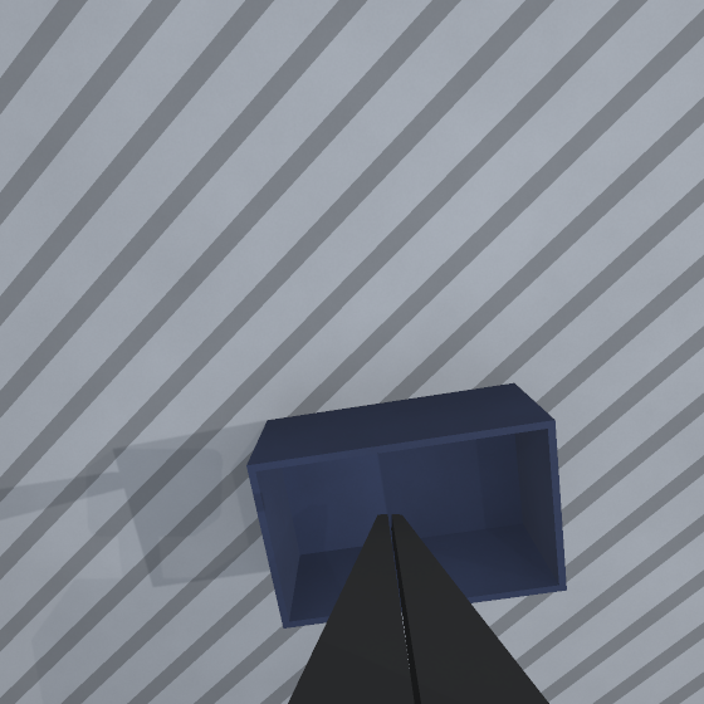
Q1. Estimate, in the real 3D scene, the distance from the surface at (184, 189) to the tray located at (438, 489).
A1. around 0.149 metres

Q2. Determine the distance from the surface at (79, 428) to the surface at (590, 484).
A2. around 0.206 metres

Q3. What distance is the tray located at (438, 489) from the camera at?
A3. around 0.199 metres

Q4. I need the actual distance from the surface at (88, 311) to the surface at (576, 553), not the on-screen one.
A4. around 0.219 metres

Q5. If I'm looking through this camera, how far away is the surface at (651, 513)?
A5. around 0.204 metres

